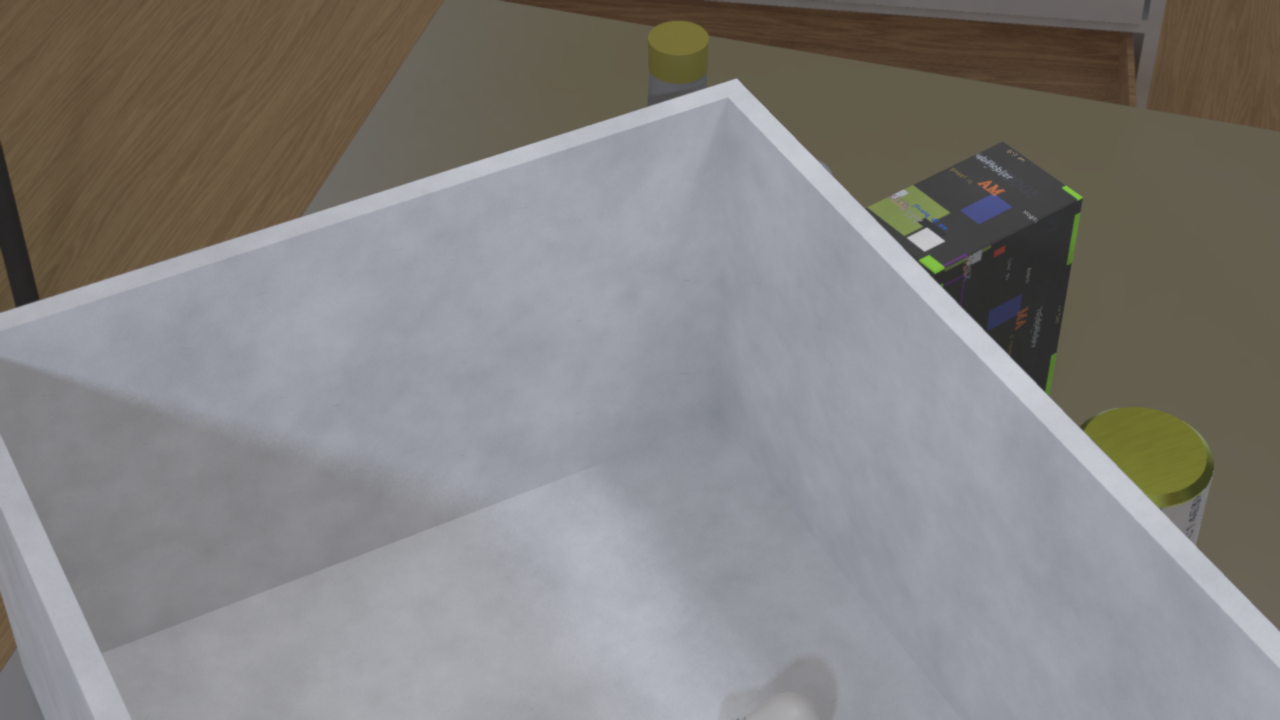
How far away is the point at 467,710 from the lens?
1.062 meters

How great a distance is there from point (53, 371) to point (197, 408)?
0.077 meters

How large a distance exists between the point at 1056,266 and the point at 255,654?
451 millimetres

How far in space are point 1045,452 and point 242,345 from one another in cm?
36.9

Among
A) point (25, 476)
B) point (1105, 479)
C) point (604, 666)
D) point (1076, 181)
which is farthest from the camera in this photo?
point (1076, 181)

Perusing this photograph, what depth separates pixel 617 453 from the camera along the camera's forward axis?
118.7cm

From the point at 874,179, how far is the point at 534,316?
1.173ft

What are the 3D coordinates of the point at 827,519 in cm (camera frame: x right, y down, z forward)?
(9.6, 8.2, 112.2)

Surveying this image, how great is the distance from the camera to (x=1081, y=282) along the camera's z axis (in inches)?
51.22

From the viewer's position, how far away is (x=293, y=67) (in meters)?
2.938

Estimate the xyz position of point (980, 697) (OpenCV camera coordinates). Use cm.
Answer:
(16.0, 15.8, 103.1)

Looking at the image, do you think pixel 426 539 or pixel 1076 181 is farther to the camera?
pixel 1076 181

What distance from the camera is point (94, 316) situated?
0.959 m

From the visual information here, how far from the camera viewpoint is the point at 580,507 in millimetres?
1162

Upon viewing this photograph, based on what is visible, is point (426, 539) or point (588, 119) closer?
point (426, 539)

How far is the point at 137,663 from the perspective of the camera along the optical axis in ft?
3.556

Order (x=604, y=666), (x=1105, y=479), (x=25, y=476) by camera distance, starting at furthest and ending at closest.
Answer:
(x=604, y=666) → (x=25, y=476) → (x=1105, y=479)

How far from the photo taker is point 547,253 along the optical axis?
1070 millimetres

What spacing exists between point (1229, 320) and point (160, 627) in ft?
2.062

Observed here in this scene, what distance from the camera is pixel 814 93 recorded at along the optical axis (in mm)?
1442

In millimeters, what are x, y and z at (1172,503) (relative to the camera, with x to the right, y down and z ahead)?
(243, 66, 1004)

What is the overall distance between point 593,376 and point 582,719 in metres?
0.184

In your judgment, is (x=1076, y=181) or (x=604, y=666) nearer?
(x=604, y=666)
